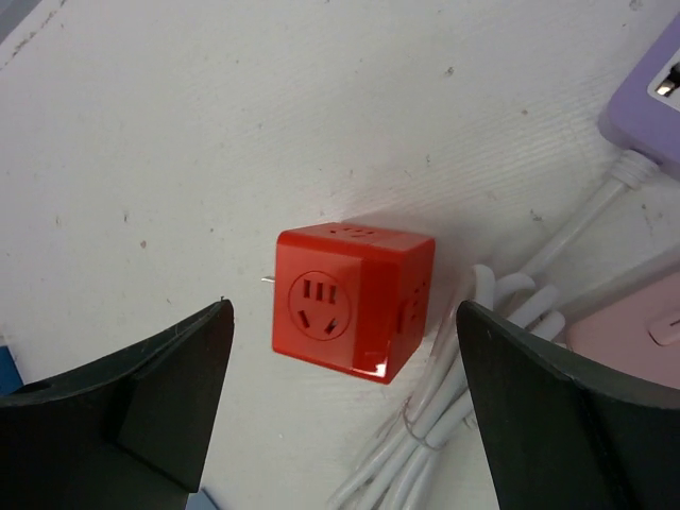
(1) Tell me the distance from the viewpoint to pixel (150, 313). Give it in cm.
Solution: The depth is 32.4 cm.
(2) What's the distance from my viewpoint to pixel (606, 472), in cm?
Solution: The depth is 6.4 cm.
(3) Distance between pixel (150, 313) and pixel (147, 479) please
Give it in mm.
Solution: 261 mm
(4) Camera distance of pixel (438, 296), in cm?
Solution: The depth is 22.0 cm.
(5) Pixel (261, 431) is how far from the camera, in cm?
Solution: 29.2 cm from the camera.
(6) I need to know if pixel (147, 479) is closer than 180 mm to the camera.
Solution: Yes
